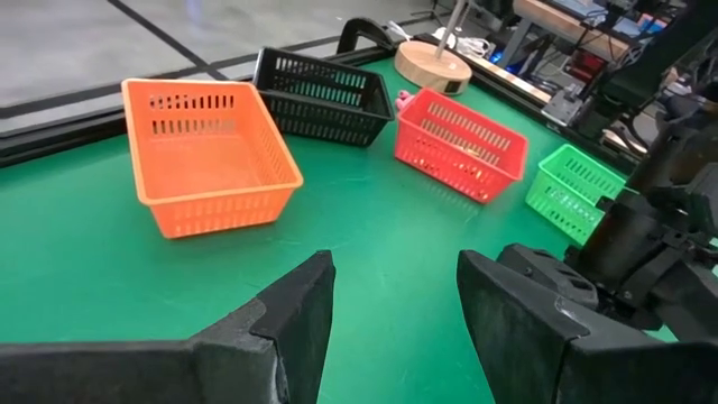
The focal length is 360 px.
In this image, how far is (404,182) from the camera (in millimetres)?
433

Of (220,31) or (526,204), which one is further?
(220,31)

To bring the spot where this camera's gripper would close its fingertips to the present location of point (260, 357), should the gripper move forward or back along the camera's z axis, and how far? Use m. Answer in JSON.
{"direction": "back", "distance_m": 0.057}

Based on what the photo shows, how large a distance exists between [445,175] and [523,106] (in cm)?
33.9

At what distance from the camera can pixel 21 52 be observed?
56.10 inches

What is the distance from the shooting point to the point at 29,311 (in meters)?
0.225

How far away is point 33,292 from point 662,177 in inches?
15.86

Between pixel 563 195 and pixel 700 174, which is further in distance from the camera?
pixel 563 195

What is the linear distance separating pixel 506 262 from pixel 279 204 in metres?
0.183

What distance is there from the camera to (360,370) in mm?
263

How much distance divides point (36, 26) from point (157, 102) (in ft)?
6.076

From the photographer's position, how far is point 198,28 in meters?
1.923

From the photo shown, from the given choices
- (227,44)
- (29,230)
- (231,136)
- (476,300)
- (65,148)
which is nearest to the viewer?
(476,300)

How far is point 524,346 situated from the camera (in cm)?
7.0

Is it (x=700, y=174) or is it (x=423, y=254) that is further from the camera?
(x=423, y=254)

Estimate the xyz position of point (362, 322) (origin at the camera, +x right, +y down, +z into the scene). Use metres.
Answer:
(0.001, 0.094, 0.290)

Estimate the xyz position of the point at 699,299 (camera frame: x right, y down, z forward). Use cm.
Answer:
(19.8, 5.5, 21.1)

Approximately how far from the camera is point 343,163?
0.423m

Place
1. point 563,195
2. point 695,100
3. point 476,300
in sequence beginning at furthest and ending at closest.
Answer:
point 563,195 > point 695,100 > point 476,300

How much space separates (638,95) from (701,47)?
108mm

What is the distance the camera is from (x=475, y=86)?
69.5cm

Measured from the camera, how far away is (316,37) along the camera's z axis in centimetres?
230.5

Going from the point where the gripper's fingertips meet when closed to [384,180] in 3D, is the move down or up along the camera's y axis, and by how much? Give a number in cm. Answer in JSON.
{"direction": "up", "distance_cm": 4.8}

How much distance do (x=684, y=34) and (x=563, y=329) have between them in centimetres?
58.7

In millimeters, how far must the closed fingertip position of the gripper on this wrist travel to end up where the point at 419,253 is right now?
258

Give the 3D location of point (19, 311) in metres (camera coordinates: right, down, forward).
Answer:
(-0.212, 0.066, 0.223)

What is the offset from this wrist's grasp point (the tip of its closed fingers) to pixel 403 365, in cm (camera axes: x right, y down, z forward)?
(2.1, 10.3, 16.6)
